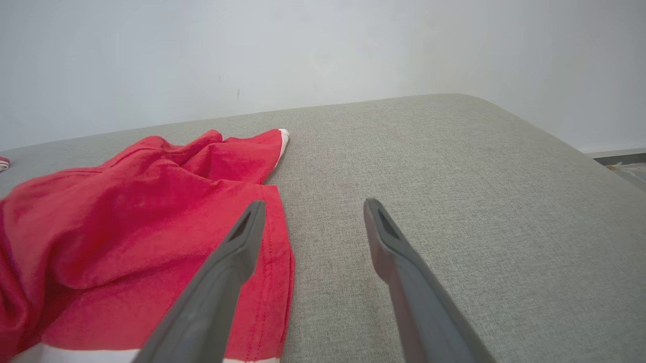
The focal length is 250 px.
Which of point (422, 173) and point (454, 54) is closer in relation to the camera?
point (422, 173)

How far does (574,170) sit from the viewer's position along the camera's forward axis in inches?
9.56

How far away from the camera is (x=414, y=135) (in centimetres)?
30.8

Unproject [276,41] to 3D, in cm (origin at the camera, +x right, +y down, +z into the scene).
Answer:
(-10.5, -34.6, 52.5)

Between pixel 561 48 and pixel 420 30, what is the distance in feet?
1.197

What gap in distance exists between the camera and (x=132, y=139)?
1.202 ft

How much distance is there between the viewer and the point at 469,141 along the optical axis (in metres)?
0.292

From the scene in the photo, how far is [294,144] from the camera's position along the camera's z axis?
30.4 centimetres

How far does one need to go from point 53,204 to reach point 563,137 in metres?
1.069

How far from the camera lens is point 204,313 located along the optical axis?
6.1cm

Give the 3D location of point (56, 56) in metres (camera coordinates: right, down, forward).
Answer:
(-0.595, -0.320, 0.501)

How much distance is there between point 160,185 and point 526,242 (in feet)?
0.924

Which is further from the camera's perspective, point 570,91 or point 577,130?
point 577,130

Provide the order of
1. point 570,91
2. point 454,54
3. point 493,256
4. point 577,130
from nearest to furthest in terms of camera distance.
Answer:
point 493,256, point 454,54, point 570,91, point 577,130

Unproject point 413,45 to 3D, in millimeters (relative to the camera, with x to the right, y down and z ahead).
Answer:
(200, -352, 548)

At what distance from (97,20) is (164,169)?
1.854 feet

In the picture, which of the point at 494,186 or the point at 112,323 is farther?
the point at 494,186

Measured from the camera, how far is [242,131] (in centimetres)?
35.1

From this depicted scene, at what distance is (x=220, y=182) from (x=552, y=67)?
32.36 inches

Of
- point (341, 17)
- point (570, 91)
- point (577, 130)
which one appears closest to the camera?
point (341, 17)

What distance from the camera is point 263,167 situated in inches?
9.58

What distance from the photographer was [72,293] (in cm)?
16.3

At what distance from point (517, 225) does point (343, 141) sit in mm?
194
